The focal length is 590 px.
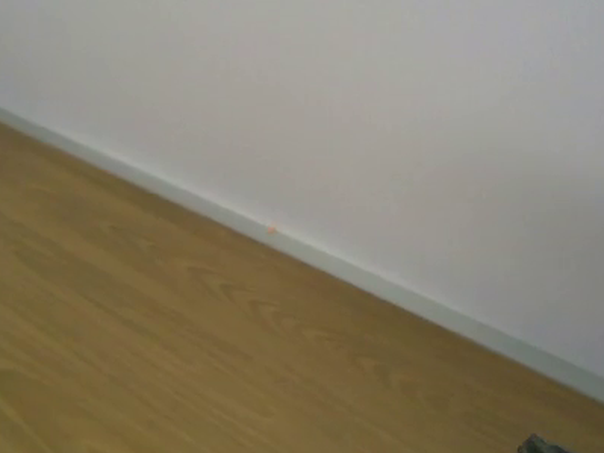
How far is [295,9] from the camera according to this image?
1.318 feet

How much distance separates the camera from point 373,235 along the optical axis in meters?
0.48

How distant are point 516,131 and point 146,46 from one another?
301 millimetres

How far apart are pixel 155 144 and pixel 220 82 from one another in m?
0.13

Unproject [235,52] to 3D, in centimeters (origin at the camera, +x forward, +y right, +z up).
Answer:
(45.0, -5.1, 12.9)

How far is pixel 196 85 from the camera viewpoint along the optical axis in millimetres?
492

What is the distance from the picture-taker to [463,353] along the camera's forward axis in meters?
0.44

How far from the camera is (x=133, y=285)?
0.48 meters

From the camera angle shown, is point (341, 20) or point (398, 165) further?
point (398, 165)

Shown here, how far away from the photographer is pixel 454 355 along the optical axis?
1.455ft

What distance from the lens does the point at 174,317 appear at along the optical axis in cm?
45.7

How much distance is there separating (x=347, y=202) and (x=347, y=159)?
39 mm

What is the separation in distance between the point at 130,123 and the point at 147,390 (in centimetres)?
27.6

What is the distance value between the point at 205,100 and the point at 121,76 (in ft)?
0.32

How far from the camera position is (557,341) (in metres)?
0.45

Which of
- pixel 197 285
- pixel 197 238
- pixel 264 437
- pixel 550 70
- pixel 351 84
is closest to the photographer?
pixel 550 70

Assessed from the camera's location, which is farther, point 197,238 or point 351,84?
point 197,238

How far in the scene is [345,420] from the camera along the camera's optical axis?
39.9 centimetres

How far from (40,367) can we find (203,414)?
0.13m

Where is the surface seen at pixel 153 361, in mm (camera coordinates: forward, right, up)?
(426, -110, -100)

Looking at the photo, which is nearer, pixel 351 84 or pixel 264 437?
pixel 264 437

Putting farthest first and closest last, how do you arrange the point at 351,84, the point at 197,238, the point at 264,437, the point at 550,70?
the point at 197,238 → the point at 351,84 → the point at 264,437 → the point at 550,70

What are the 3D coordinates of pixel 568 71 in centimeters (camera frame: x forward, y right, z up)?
(33.7, 14.0, 8.1)
